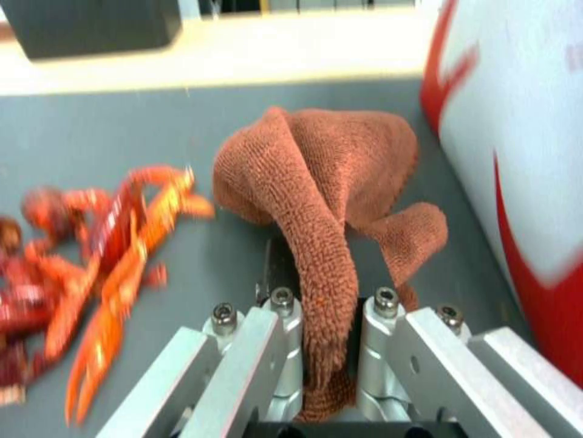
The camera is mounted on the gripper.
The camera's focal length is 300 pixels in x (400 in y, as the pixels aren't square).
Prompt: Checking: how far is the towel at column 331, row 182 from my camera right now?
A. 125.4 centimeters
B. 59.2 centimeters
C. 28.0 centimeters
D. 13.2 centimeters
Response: D.

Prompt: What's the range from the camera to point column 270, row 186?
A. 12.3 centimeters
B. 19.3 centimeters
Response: A.

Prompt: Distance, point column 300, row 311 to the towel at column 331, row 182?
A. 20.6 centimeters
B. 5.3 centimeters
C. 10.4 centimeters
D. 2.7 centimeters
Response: B.

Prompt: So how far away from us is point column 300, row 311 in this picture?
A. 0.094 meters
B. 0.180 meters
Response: A.

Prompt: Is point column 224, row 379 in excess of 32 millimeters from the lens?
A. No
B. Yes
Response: B.

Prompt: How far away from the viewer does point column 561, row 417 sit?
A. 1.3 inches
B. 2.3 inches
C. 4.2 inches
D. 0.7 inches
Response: B.

